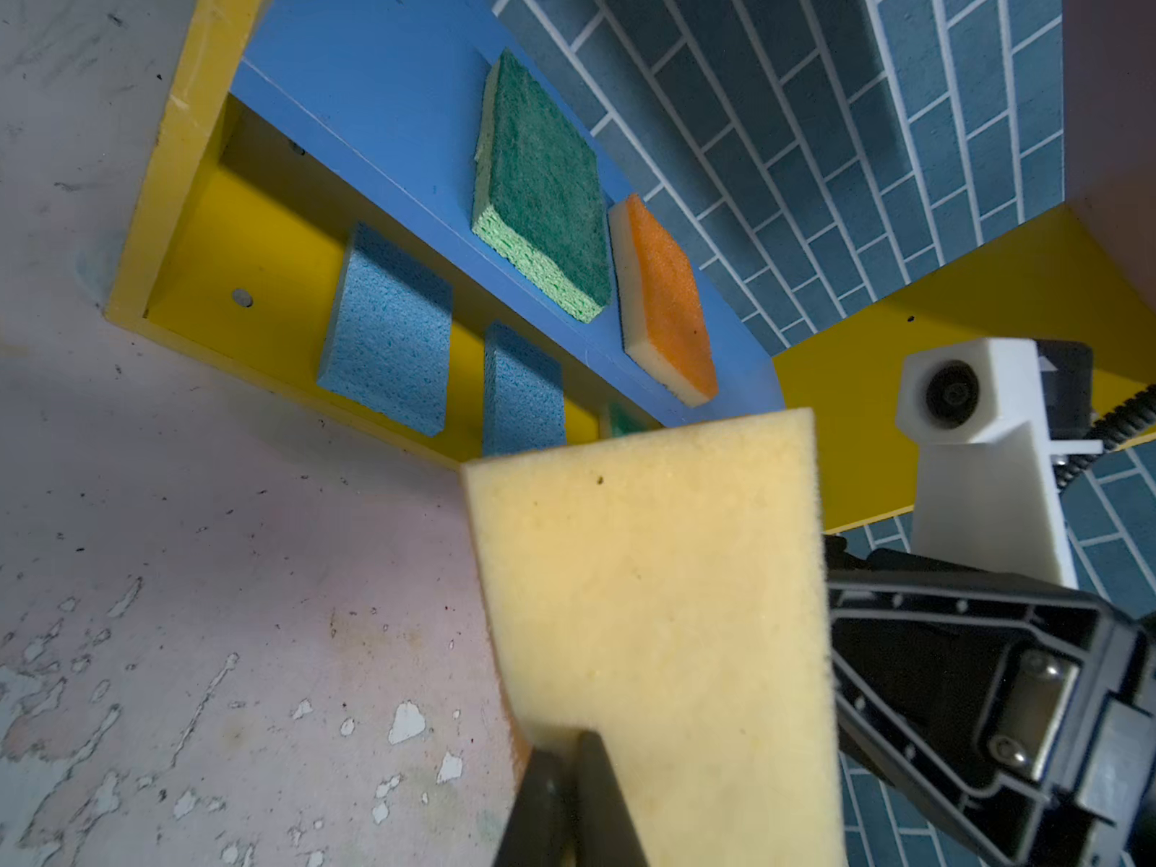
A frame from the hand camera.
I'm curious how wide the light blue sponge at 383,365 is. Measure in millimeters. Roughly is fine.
76 mm
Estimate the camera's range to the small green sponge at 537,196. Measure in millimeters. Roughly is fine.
210 mm
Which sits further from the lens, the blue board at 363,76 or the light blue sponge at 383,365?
The light blue sponge
